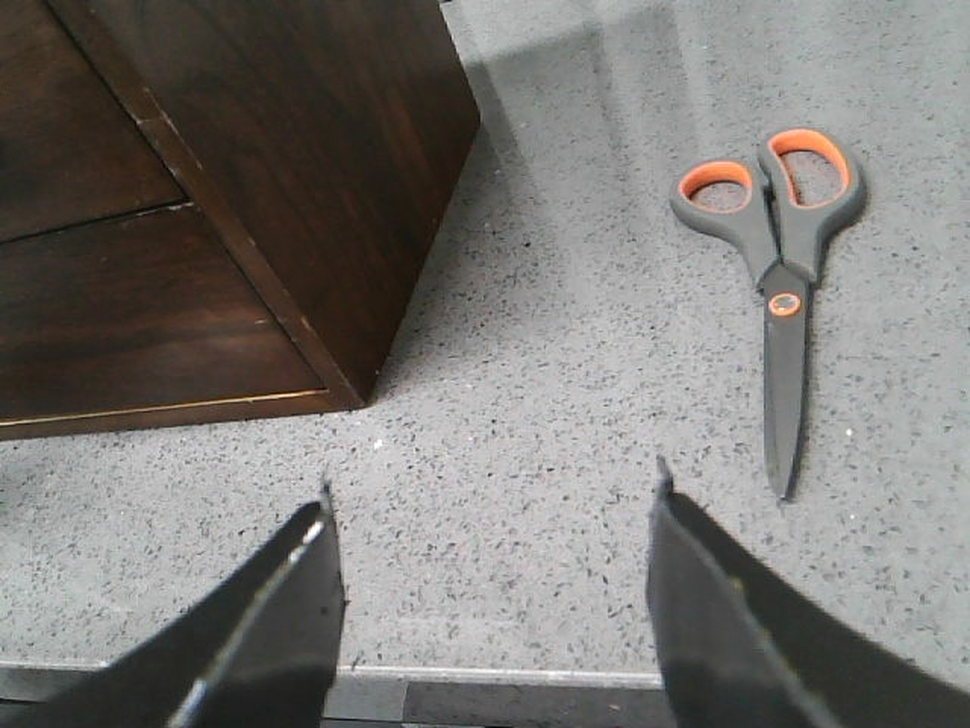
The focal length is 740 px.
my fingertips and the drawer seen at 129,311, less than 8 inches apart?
no
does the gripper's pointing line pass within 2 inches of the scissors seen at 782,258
no
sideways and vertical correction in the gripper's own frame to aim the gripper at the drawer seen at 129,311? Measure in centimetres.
left 14.8 centimetres, then down 2.4 centimetres
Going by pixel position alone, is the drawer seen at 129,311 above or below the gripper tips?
above
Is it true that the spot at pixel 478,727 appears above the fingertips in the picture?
no
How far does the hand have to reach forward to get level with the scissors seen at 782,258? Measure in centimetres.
approx. 19.1 centimetres
